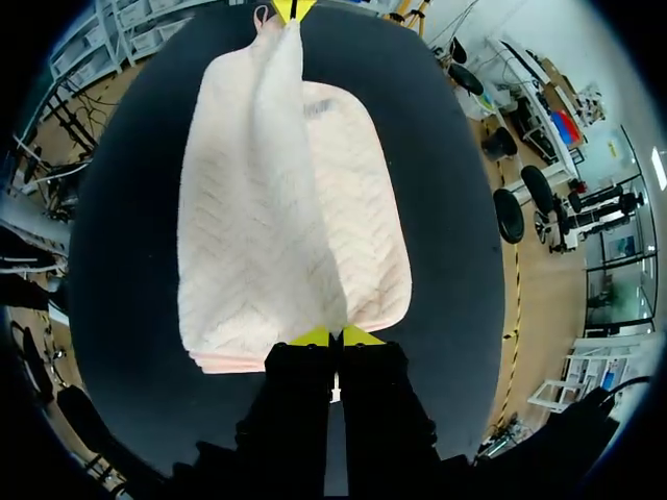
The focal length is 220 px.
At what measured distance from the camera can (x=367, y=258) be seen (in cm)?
22.0

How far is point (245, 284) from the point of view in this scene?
0.178 metres

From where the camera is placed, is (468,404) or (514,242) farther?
(514,242)

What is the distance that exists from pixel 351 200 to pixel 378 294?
102 millimetres

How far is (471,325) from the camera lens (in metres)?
0.247

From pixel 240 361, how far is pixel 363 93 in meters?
0.377

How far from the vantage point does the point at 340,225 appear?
22.2 cm

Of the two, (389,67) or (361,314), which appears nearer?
(361,314)

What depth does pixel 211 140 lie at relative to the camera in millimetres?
197

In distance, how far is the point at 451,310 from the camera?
242 mm

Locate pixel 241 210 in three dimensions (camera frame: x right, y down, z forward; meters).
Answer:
(-0.091, -0.035, 0.188)

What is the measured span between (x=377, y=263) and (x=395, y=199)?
0.082 m

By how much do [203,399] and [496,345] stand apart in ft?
1.321

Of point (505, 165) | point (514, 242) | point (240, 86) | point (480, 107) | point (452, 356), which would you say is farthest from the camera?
point (505, 165)

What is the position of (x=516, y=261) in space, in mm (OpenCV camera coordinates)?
(1378, 105, 1292)

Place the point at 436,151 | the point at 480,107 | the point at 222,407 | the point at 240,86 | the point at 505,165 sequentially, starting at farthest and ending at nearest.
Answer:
the point at 505,165, the point at 480,107, the point at 436,151, the point at 240,86, the point at 222,407

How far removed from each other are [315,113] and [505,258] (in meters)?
1.630

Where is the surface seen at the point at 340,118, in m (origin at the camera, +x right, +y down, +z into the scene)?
(0.002, -0.171, 0.253)

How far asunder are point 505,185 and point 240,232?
1.989 meters

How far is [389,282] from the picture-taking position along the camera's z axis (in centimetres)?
22.1

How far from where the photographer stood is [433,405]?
214mm

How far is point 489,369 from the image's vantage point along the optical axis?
0.802 feet

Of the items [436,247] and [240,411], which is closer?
[240,411]
